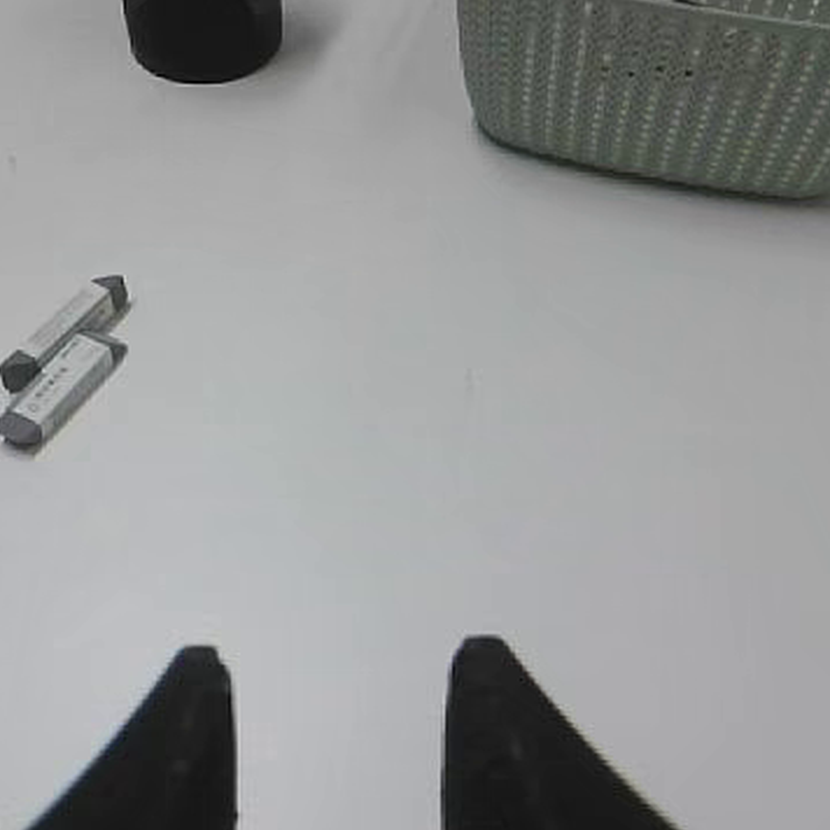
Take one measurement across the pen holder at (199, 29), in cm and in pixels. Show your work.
Physical span ≈ 7.0 cm
Edges: (129, 30), (280, 30)
Span in the image = 280 − 129 = 151 px
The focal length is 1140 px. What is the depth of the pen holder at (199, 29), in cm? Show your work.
Distance from the camera = focal length × physical span / span in the image = 1140 × 7.0 / 151 = 52.8 cm
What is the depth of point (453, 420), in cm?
40.9
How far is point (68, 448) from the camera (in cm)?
40.2
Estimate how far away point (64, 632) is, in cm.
35.9
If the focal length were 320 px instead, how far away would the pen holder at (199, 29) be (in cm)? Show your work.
Distance from the camera = focal length × physical span / span in the image = 320 × 7.0 / 151 = 14.8 cm
